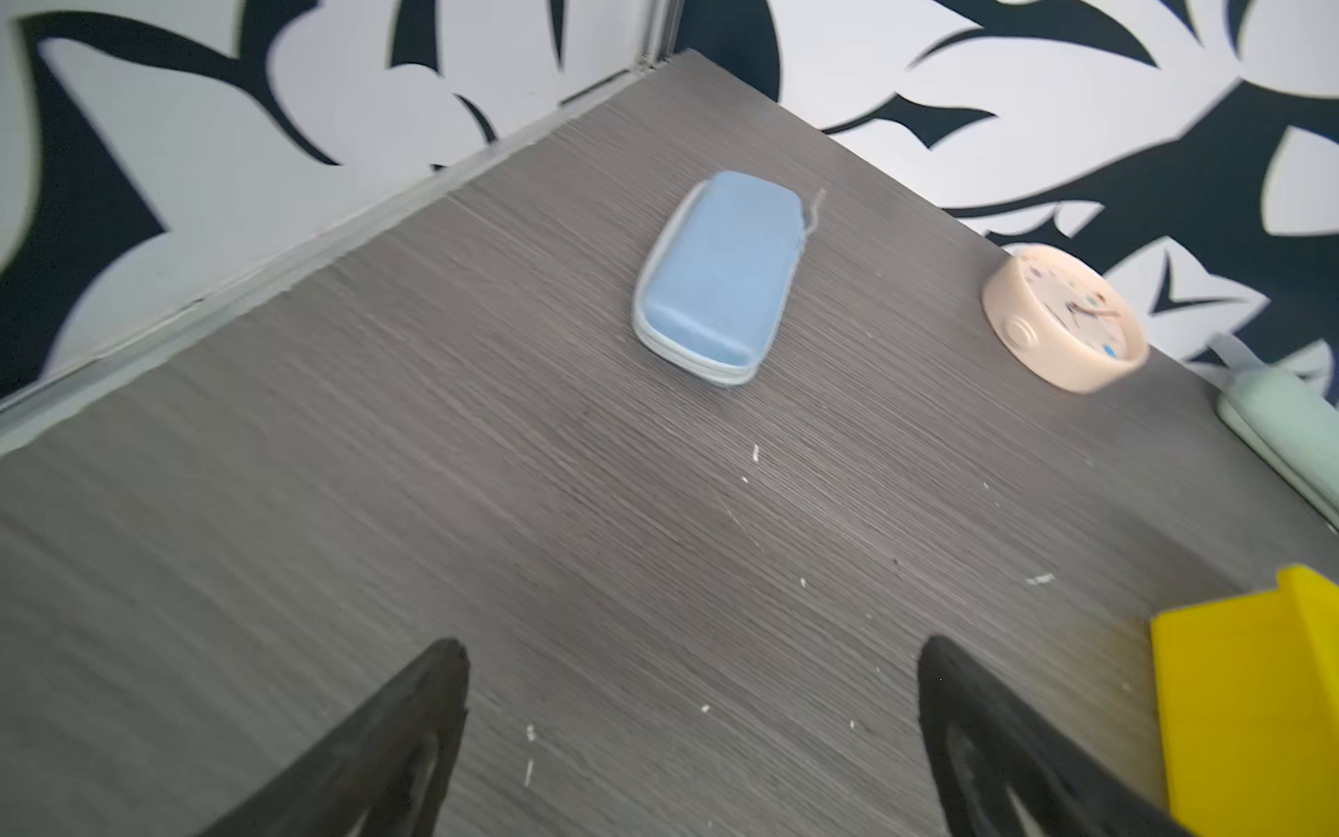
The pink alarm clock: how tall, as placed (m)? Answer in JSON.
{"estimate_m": 0.041}
